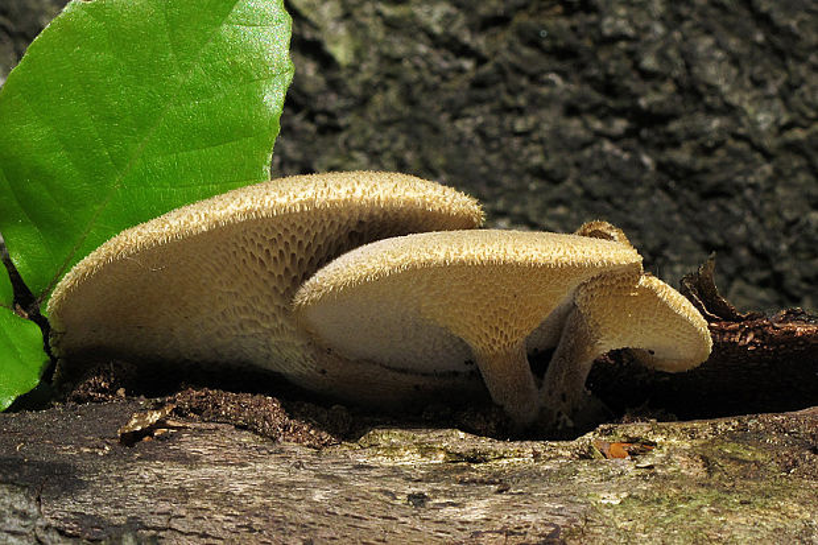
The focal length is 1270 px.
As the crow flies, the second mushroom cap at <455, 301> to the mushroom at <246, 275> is 24 mm.
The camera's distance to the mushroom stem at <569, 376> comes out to 147 mm.
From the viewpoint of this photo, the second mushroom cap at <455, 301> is 133 mm away.
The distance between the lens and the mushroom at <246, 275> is 140 mm.
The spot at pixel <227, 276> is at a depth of 140 mm.
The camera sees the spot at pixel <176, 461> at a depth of 129 mm.
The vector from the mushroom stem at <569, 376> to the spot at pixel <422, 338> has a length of 18 mm.
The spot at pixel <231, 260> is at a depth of 138 mm.
